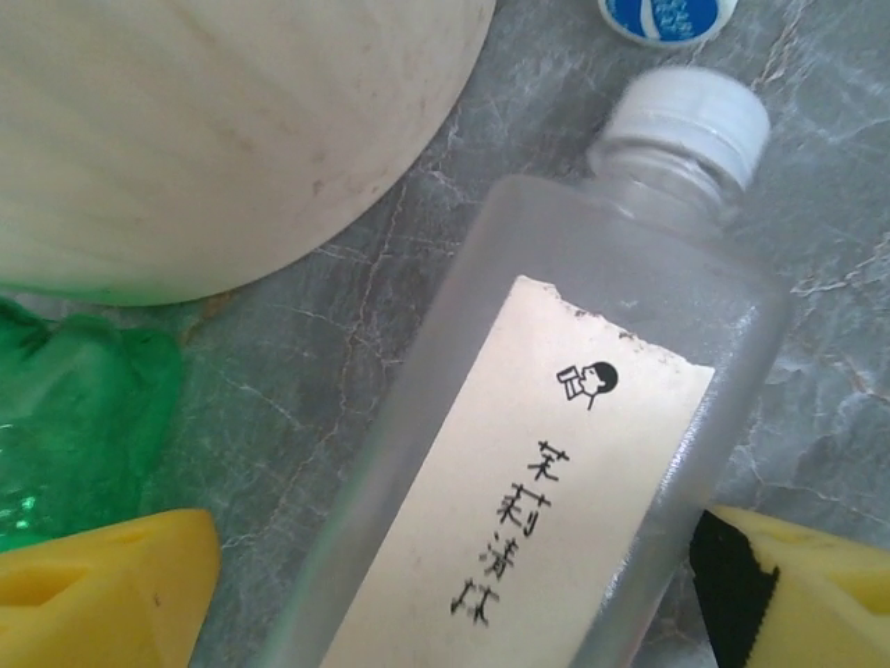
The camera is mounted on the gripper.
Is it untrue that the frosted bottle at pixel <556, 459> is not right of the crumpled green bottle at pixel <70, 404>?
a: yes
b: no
a
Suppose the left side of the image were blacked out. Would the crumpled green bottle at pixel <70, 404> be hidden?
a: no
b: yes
b
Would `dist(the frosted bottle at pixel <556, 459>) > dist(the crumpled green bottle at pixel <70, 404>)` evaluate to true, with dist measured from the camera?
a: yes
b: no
b
